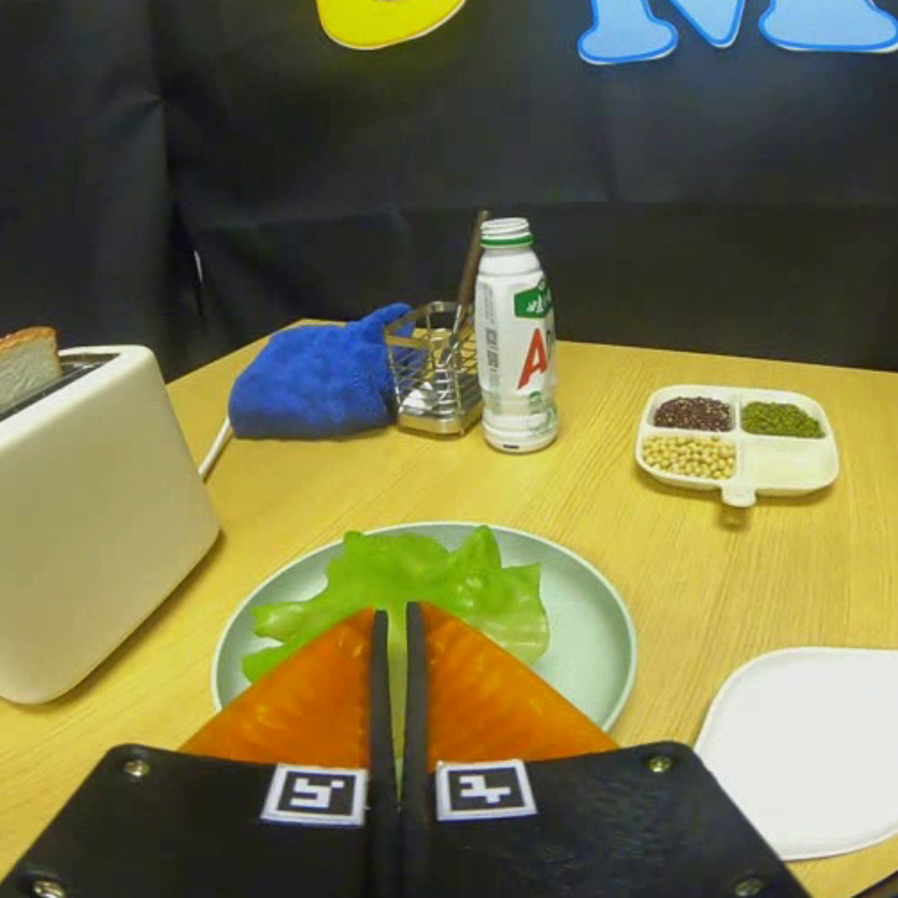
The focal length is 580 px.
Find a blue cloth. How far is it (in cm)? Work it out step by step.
Position in the image: (316, 381)
Edge pixels: (227, 402), (387, 366)
Size in pixels = sqrt((387 - 227)^2 + (402 - 366)^2) = 164 px
Real size: about 15.9 cm
Depth = focal length * real size / size in pixels = 580 * 15.9 / 164 = 56.2 cm
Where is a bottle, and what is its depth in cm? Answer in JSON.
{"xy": [516, 338], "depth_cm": 43.7}
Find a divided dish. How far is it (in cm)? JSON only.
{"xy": [738, 440], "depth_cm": 40.4}
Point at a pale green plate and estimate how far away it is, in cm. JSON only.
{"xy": [597, 645], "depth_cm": 24.9}
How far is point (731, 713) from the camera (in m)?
0.193
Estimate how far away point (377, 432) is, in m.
0.546
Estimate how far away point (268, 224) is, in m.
0.930
